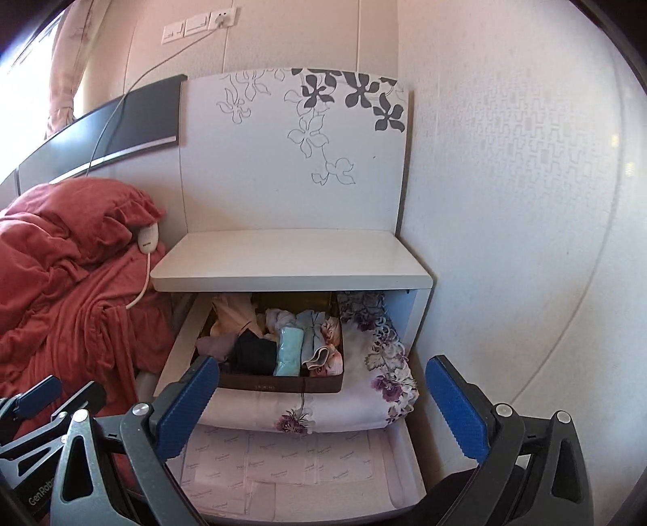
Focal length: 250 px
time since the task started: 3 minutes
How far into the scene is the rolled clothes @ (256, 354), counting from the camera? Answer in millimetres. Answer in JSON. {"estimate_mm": 393}
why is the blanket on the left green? it's not green, the blanket on the left is a red or coral color.
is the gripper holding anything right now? no, its jaws are open and not holding anything.
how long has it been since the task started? it's been 3 minutes since the task started.
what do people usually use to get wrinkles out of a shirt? an iron or a steamer
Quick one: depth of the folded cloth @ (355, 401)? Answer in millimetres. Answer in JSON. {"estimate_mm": 396}
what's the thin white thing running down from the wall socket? it's a power cord plugged into the outlet.
